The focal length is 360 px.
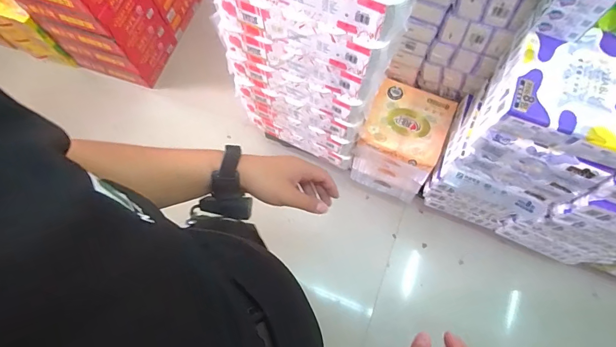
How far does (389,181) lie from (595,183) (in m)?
0.587

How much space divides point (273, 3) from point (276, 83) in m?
0.291

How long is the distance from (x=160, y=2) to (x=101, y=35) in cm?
31.4

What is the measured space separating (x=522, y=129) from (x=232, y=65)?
2.590 ft

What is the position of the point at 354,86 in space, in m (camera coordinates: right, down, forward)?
(0.121, -0.227, 0.932)

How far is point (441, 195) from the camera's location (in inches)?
47.45

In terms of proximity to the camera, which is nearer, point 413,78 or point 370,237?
point 413,78

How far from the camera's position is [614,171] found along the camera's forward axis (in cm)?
76.4

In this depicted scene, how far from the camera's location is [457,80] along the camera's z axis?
110.6 cm

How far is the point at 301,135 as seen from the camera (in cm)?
129.1

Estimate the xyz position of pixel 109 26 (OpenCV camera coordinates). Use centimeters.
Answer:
(-70.6, -52.1, 127.3)

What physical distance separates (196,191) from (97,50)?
128.6 centimetres

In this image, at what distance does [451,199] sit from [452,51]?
18.55 inches

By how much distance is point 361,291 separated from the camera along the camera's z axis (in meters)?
1.430

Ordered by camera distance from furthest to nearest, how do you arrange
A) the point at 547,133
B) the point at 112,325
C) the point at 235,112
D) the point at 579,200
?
the point at 235,112
the point at 579,200
the point at 547,133
the point at 112,325

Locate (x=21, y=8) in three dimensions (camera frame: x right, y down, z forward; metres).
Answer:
(-1.071, -0.616, 1.343)

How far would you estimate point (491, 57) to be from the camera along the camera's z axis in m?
0.970

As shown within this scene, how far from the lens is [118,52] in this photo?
1427mm

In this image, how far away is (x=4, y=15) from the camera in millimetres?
1383

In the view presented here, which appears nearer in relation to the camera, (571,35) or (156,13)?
(571,35)

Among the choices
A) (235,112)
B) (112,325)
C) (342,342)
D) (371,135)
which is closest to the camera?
(112,325)

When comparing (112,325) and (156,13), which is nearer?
(112,325)

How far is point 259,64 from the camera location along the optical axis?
1.024 meters
